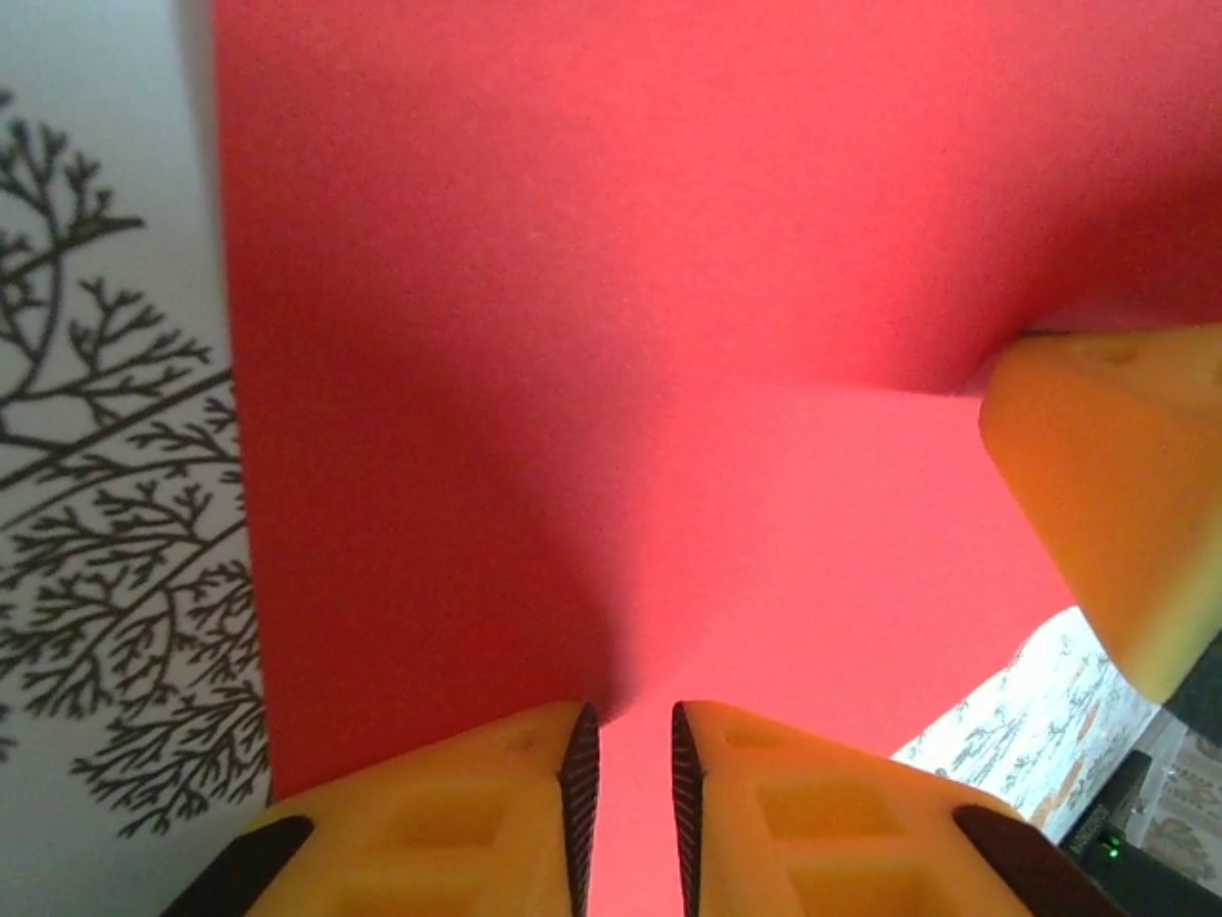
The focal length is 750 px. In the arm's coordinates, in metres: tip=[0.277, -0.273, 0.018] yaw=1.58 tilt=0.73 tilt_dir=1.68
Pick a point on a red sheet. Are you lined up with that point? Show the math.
Red sheet: at (566, 256)
Where the gripper would land if it went straight down: (610, 715)
Error right in the image ~ -0.006 m
Error up in the image ~ 0.059 m
Image right, in the arm's axes = (cos(yaw), sin(yaw)) = (cos(1.58), sin(1.58)) = (-0.009, 1.000)
Image up, in the arm's axes = (-sin(yaw), cos(yaw)) = (-1.000, -0.009)
Move = error right * image right + error up * image up = -0.006 * (-0.009, 1.000) + 0.059 * (-1.000, -0.009) = (-0.059, -0.007) m
Target = tip + move = (0.277, -0.273) + (-0.059, -0.007) = (0.218, -0.280) m
Length of the move = sqrt((-0.059)**2 + (-0.007)**2) = 0.059 m
Lined up (within 0.02 m)? 0.059 >= 0.02, so no
